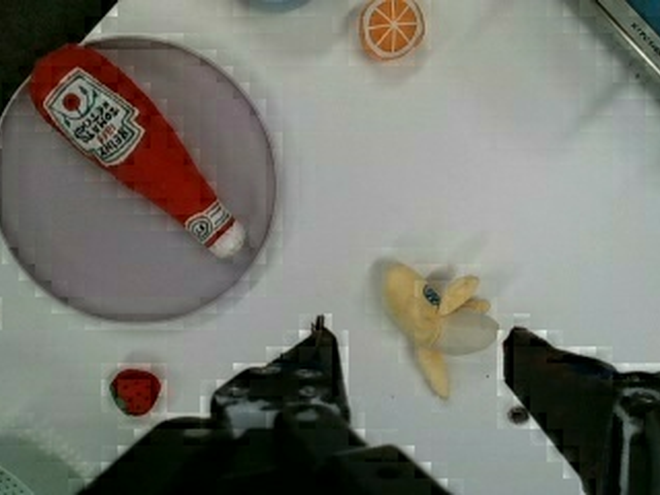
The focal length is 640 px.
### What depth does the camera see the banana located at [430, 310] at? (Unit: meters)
Around 0.571 meters.

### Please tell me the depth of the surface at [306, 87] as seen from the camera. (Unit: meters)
Around 0.579 meters.

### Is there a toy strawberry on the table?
Yes, there is.

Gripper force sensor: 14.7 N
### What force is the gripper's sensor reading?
The gripper's force sensor reads 14.7 N.

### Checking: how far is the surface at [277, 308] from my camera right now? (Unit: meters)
Around 0.572 meters.

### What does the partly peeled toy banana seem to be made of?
Soft plush fabric

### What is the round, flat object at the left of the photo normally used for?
It is a plate, normally used for serving or holding food.

